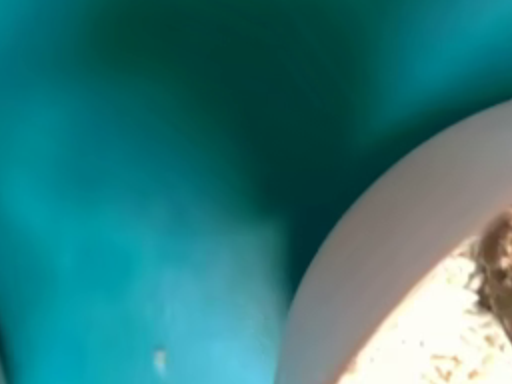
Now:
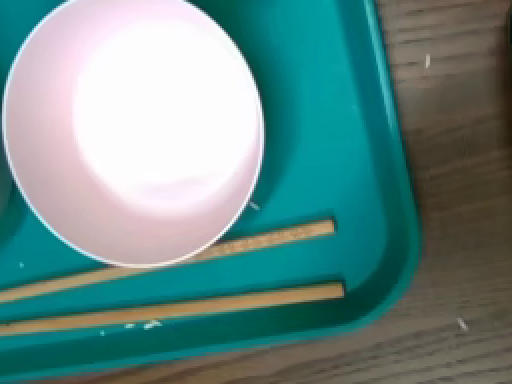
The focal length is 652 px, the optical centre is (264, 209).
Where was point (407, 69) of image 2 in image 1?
out of view
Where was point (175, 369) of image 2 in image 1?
out of view
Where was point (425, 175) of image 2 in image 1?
out of view
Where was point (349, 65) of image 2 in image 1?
out of view
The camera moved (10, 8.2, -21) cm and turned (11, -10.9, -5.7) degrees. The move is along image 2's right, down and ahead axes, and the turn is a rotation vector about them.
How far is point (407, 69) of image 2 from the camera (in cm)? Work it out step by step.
In image 1: out of view, so can't triangulate
Estimated depth ~ 29.2 cm
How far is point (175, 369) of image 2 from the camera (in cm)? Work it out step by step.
In image 1: out of view, so can't triangulate
Estimated depth ~ 35.4 cm
